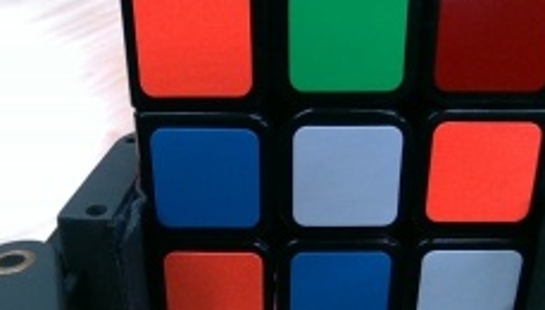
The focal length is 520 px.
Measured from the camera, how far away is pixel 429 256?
84 millimetres

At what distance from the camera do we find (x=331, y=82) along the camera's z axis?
76mm

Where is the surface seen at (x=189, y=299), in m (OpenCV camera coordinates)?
(-0.014, 0.025, 0.088)

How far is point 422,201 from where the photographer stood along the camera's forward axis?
81mm

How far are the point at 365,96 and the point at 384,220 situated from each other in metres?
0.021

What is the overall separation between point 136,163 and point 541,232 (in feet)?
0.224

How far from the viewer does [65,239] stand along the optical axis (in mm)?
74

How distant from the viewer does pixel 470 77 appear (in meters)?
0.076

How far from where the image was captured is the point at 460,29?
0.241 feet

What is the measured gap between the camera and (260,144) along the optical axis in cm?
7.9

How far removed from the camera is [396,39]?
2.91 inches

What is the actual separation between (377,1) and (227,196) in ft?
0.121

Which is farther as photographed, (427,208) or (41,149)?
(41,149)

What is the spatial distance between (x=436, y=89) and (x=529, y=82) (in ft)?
0.045

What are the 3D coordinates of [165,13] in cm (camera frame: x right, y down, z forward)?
(-1.5, -2.0, 7.4)

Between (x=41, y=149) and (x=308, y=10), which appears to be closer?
(x=308, y=10)

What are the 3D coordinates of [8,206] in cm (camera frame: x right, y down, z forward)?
(-12.7, 2.5, 24.8)

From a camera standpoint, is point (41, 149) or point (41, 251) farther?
point (41, 149)

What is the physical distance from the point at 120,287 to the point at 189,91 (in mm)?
30

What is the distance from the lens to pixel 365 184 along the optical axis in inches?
3.18

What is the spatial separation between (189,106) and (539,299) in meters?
0.064
